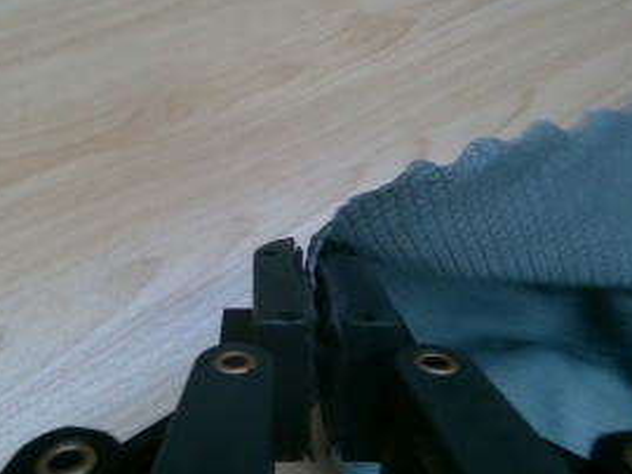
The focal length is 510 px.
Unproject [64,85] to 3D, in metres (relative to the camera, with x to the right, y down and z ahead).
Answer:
(-0.099, -0.060, 0.190)

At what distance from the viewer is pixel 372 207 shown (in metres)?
0.134

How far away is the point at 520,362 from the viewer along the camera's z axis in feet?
0.518

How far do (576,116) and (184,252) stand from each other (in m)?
0.181

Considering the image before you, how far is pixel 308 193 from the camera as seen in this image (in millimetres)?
185

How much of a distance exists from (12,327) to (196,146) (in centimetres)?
8.9

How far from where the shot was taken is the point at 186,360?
0.143 metres

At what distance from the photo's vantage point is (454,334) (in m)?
0.157

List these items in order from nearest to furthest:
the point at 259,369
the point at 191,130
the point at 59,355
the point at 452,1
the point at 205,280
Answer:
the point at 259,369 → the point at 59,355 → the point at 205,280 → the point at 191,130 → the point at 452,1

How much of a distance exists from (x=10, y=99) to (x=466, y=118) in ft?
0.599

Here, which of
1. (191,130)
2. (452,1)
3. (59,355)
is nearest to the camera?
(59,355)

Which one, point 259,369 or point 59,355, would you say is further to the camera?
point 59,355

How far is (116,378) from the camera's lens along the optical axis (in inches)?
5.34

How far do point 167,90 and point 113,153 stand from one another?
1.52 inches

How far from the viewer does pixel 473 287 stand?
6.33 inches

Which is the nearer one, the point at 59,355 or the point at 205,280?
the point at 59,355

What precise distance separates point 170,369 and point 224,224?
0.053 m

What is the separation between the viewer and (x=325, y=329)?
92mm

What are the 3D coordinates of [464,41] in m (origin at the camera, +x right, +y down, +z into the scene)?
(0.069, -0.093, 0.254)

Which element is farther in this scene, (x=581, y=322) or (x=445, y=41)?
(x=445, y=41)

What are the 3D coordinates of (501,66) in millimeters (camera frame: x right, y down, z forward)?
(84, -78, 248)

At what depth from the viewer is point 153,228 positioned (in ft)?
0.538

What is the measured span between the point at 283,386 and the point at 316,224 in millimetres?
103
